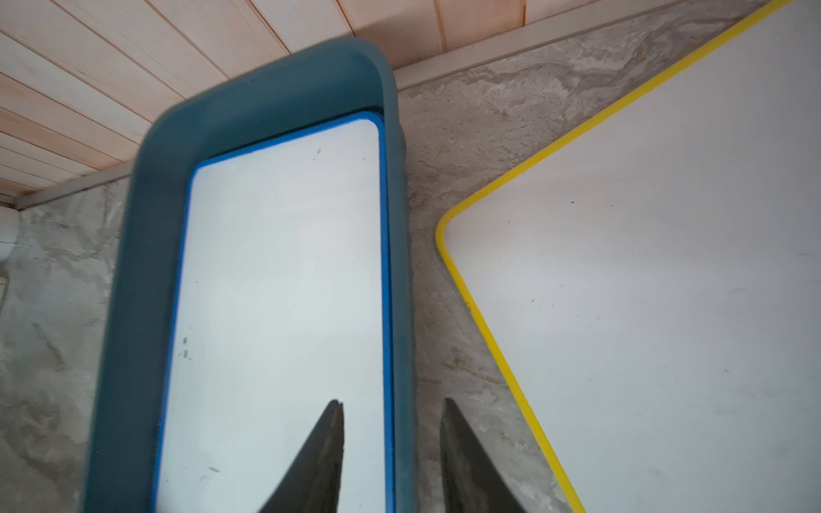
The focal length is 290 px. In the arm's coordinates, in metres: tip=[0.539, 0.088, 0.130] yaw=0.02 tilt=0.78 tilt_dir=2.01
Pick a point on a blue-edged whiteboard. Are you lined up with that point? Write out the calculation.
Blue-edged whiteboard: at (285, 289)
Where the gripper would land if lowered straight down: (457, 370)
Gap right in the picture ≈ -0.101 m
Gap up in the picture ≈ 0.050 m
Picture right, in the arm's axes = (cos(yaw), sin(yaw)) = (cos(0.02), sin(0.02)) = (1.000, 0.020)
Picture up, in the arm's axes = (-sin(yaw), cos(yaw)) = (-0.020, 1.000)
Move = gap right × picture right + gap up × picture up = -0.101 × (1.000, 0.020) + 0.050 × (-0.020, 1.000) = (-0.102, 0.048) m
New position = tip + move = (0.539, 0.088) + (-0.102, 0.048) = (0.437, 0.136) m
Length of the move = √((-0.102)² + 0.048²) = 0.113 m
Lined up (within 0.02 m)? 0.113 ≥ 0.02, so no
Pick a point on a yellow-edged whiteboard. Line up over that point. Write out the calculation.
Yellow-edged whiteboard: at (644, 289)
Where the gripper would land if lowered straight down: (457, 370)
Gap right in the picture ≈ 0.110 m
Gap up in the picture ≈ 0.047 m
Picture right, in the arm's axes = (cos(yaw), sin(yaw)) = (cos(0.02), sin(0.02)) = (1.000, 0.020)
Picture up, in the arm's axes = (-sin(yaw), cos(yaw)) = (-0.020, 1.000)
Move = gap right × picture right + gap up × picture up = 0.110 × (1.000, 0.020) + 0.047 × (-0.020, 1.000) = (0.109, 0.049) m
New position = tip + move = (0.539, 0.088) + (0.109, 0.049) = (0.648, 0.137) m
Length of the move = √(0.109² + 0.049²) = 0.120 m
Already lined up (within 0.02 m)? 0.120 ≥ 0.02, so no
